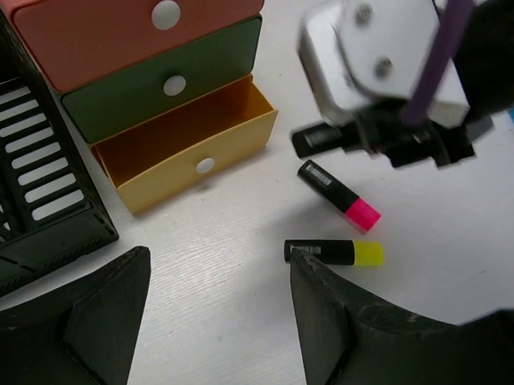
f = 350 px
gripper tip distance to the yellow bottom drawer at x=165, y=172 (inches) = 8.6
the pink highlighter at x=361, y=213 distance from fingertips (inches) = 11.1
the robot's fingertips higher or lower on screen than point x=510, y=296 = higher
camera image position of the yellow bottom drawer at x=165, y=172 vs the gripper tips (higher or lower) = higher
